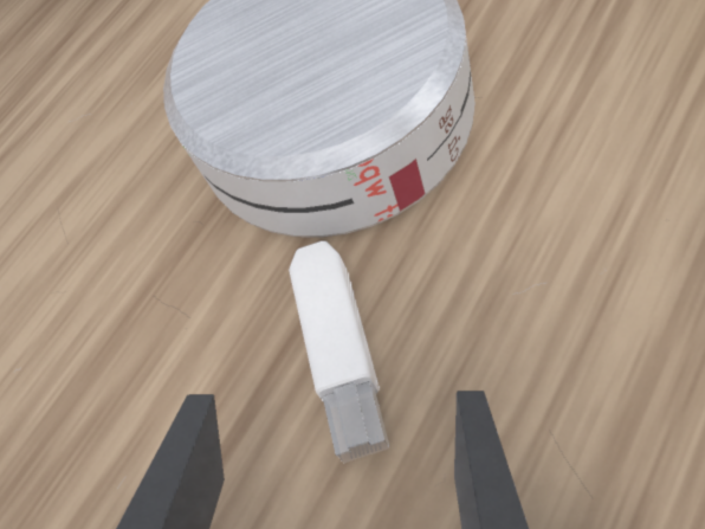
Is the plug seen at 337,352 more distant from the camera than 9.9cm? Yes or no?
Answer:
Yes
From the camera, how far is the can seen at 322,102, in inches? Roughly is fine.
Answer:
Its depth is about 7in.
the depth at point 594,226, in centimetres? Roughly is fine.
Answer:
19cm from the camera.
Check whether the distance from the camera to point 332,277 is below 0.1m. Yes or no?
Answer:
No
